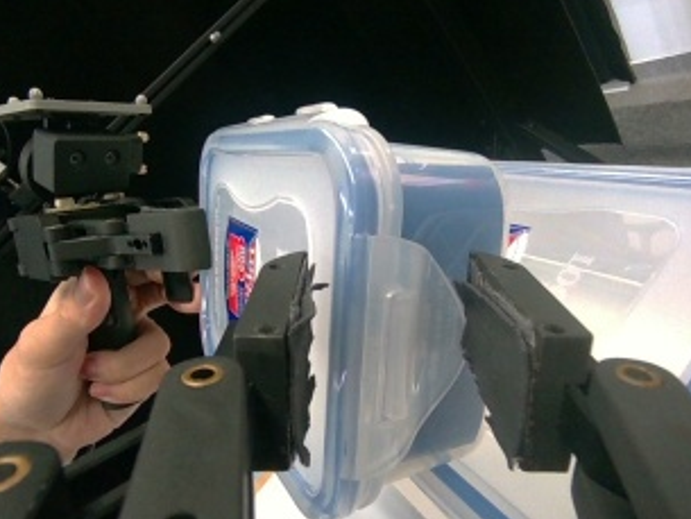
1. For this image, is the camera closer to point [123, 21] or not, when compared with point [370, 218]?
No
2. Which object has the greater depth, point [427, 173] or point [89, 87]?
Point [89, 87]
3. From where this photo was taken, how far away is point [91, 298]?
Around 22.3 cm
